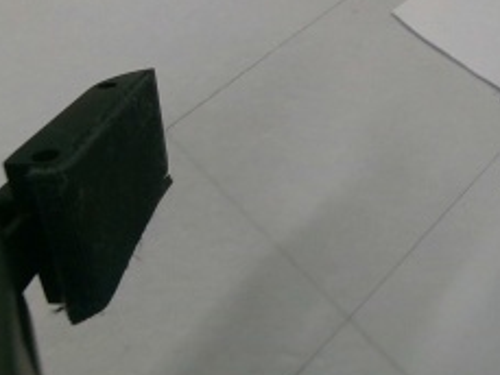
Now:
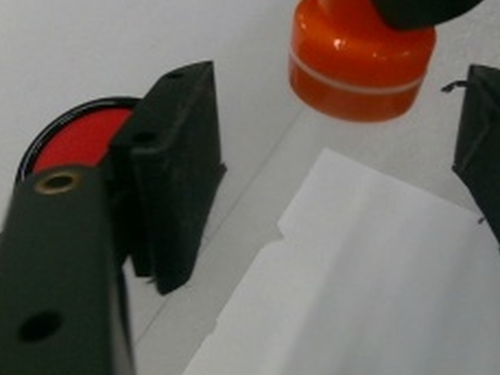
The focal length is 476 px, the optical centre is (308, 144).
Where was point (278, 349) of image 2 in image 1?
[471, 10]
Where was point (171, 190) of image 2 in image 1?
on the gripper
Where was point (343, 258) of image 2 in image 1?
out of view
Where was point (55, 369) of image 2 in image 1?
on the gripper
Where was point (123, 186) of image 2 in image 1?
on the gripper
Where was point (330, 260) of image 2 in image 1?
out of view
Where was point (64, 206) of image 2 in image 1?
on the gripper
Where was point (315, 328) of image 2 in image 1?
out of view
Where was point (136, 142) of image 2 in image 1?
on the gripper
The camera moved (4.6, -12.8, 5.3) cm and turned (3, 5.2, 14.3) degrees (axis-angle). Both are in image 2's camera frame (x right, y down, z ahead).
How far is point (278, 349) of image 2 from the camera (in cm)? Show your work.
In image 1: (471, 10)
Lens distortion: small
Corrected for the turn = (471, 10) rotated by (-3, -5.2, -14.3) degrees = (389, 10)
Shift in y = 10 - 349 = -339 px
Pixels from centre = 10 - 144 = -134 px
Depth = (focal length * move down - pixels from centre * move ahead) / shift = (476 * (-12.8) - (-134) * 5.3) / (-339) = (-6092.8 - (-710.2)) / (-339) = -5382.6 / (-339) = 15.9 cm
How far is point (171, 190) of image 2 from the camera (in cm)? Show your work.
In image 1: it moves with the camera, so can't triangulate
Depth by eye ≈ 7.4 cm
